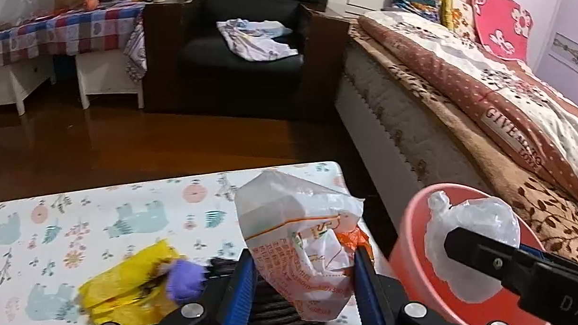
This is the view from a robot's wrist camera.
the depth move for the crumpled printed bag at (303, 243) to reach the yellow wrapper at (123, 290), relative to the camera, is farther
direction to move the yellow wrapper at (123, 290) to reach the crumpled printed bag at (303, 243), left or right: right
